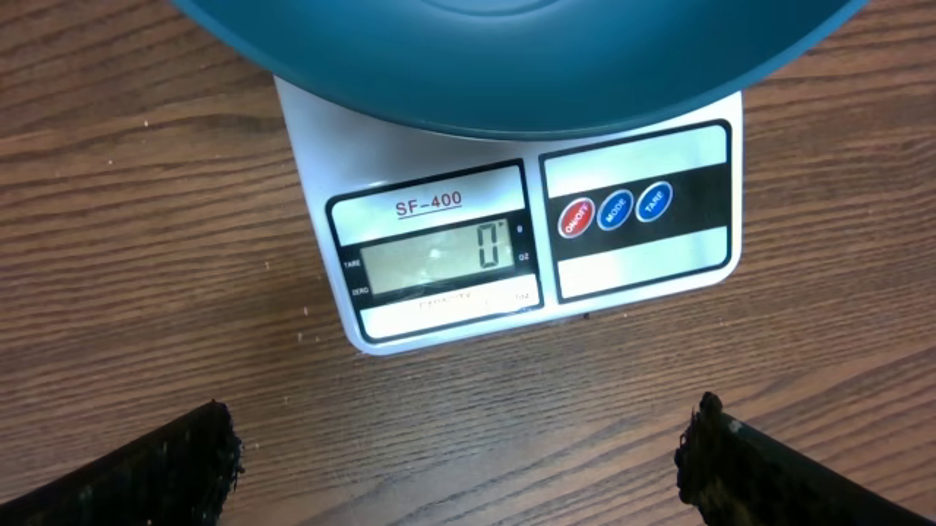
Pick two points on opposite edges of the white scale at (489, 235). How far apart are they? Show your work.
Actual size ≈ 15.5 cm
Opposite edges: (312, 216), (740, 230)
Apparent size = √((740 - 312)² + (230 - 216)²) = 428 px
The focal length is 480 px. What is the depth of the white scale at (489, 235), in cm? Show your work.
Depth = focal length × actual size / apparent size = 480 × 15.5 / 428 = 17.4 cm
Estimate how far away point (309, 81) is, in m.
0.08
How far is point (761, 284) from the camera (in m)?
0.20
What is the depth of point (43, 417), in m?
0.19
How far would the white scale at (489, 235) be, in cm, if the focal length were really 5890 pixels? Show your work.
Depth = focal length × actual size / apparent size = 5890 × 15.5 / 428 = 213.3 cm
